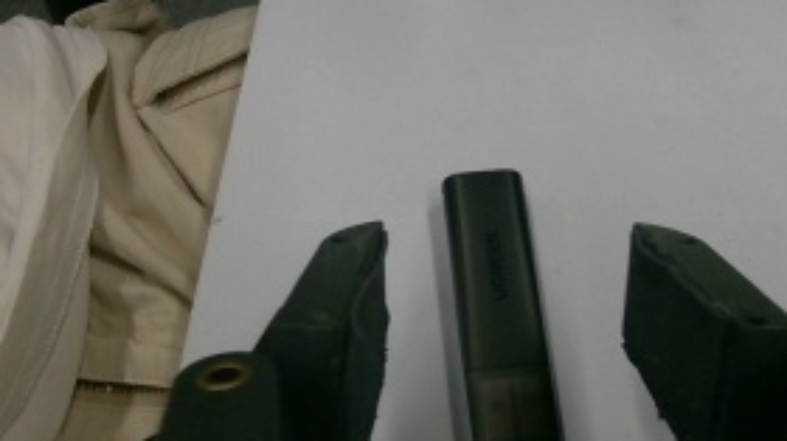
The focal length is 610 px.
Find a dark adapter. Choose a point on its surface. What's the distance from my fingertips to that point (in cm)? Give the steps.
Where the fingertips would meet: pixel (505, 270), depth ≈ 11.2 cm
Dark adapter: pixel (501, 324), depth ≈ 12.3 cm
Forward = object depth - fingertip depth = 12.3 - 11.2 = 1.1 cm
Right of the fingertips ≈ 0.0 cm
Down from the fingertips ≈ 1.1 cm
Total distance = sqrt(forward^2 + right^2 + down^2) = sqrt(1.1^2 + 0.0^2 + 1.1^2) = 1.6 cm
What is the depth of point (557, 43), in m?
0.175
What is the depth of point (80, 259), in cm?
20.2
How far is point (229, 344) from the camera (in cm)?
13.0
